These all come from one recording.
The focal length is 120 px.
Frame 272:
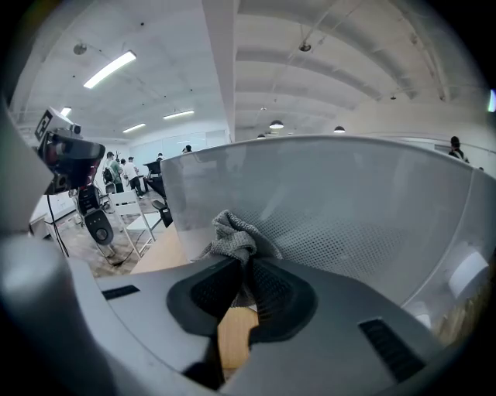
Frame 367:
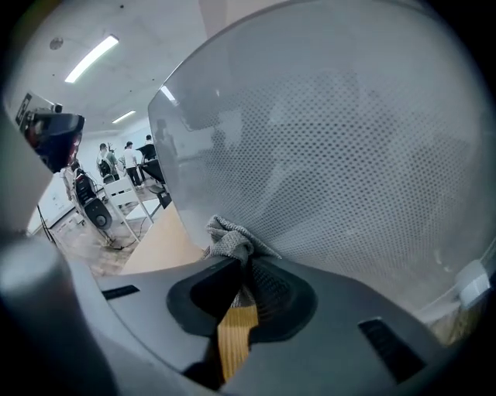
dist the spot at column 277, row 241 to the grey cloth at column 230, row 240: 1.7 inches.
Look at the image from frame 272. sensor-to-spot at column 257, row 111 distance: 182.2 inches.
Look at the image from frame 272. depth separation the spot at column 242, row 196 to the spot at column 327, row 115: 171.0 inches.
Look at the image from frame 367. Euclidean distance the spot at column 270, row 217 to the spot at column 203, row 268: 2.6 inches.
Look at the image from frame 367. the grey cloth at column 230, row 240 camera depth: 4.0 inches.
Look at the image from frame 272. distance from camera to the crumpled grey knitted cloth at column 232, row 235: 4.1 inches.
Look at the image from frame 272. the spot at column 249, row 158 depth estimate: 3.9 inches.
